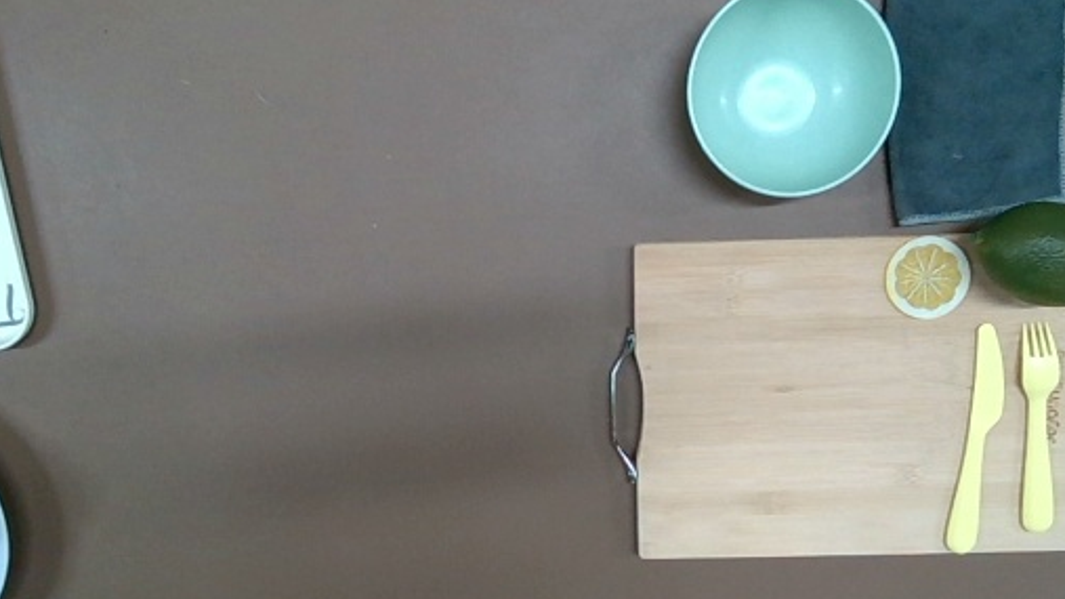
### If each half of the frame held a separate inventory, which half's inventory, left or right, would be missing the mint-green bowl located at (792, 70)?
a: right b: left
b

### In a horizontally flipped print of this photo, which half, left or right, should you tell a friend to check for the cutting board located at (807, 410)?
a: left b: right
a

